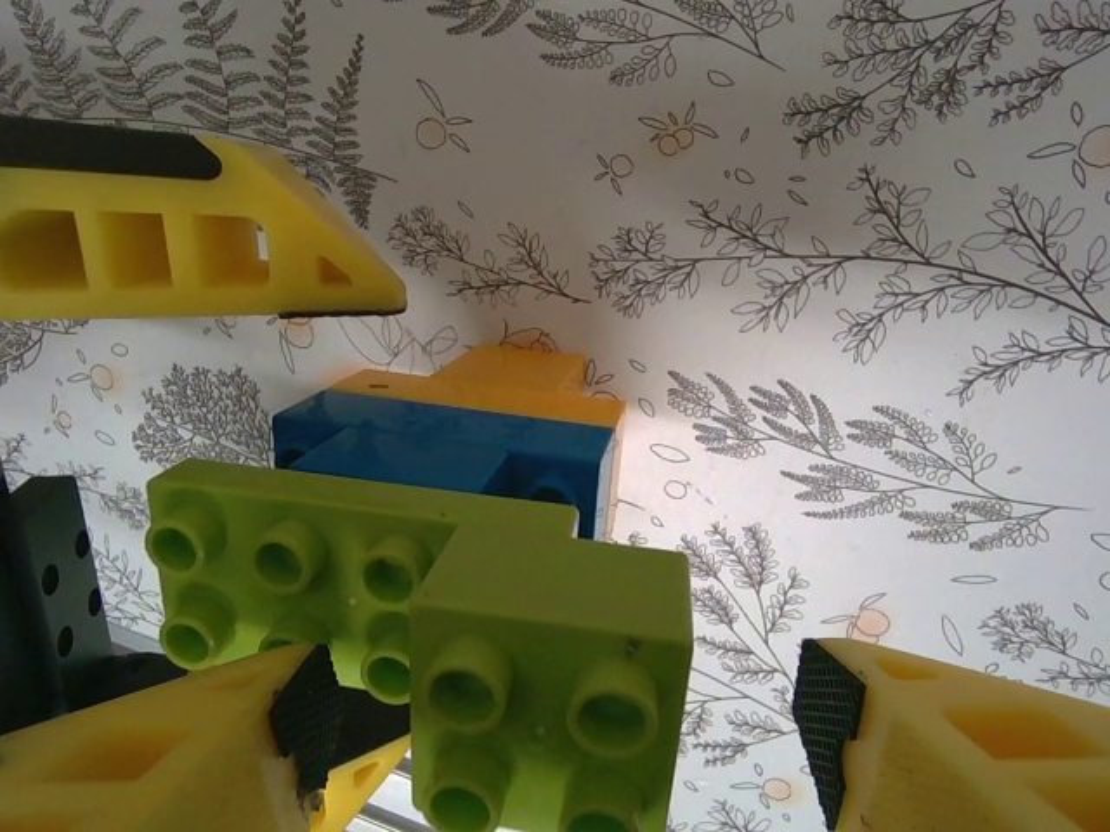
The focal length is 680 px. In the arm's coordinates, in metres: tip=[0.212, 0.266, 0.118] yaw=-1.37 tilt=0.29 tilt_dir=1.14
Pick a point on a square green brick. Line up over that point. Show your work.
Square green brick: pixel (271, 559)
Where the gripper would land: (568, 673)
Error right in the picture: about -0.044 m
Error up in the picture: about 0.014 m
Picture right, in the arm's axes = (cos(yaw), sin(yaw)) = (cos(-1.37), sin(-1.37)) = (0.199, -0.980)
Picture up, in the arm's axes = (-sin(yaw), cos(yaw)) = (0.980, 0.199)
Move = error right * picture right + error up * picture up = -0.044 * (0.199, -0.980) + 0.014 * (0.980, 0.199) = (0.005, 0.046) m
Goal = tip + move = (0.212, 0.266) + (0.005, 0.046) = (0.217, 0.312) m
Distance to move = sqrt(0.005^2 + 0.046^2) = 0.046 m
Lined up before the move (within 0.02 m)? 0.046 >= 0.02, so no
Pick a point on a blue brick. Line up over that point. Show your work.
Blue brick: pixel (340, 434)
Where the gripper would land: (568, 673)
Error right in the picture: about -0.053 m
Error up in the picture: about 0.022 m
Picture right, in the arm's axes = (cos(yaw), sin(yaw)) = (cos(-1.37), sin(-1.37)) = (0.199, -0.980)
Picture up, in the arm's axes = (-sin(yaw), cos(yaw)) = (0.980, 0.199)
Move = error right * picture right + error up * picture up = -0.053 * (0.199, -0.980) + 0.022 * (0.980, 0.199) = (0.011, 0.056) m
Goal = tip + move = (0.212, 0.266) + (0.011, 0.056) = (0.223, 0.322) m
Distance to move = sqrt(0.011^2 + 0.056^2) = 0.057 m
Lined up before the move (within 0.02 m)? 0.057 >= 0.02, so no
